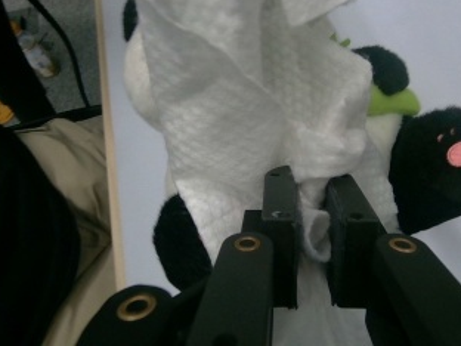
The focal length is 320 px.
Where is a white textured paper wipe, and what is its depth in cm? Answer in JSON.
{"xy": [256, 90], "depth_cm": 9.3}
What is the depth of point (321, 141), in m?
0.098
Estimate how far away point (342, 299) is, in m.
0.078
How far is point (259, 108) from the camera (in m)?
0.095
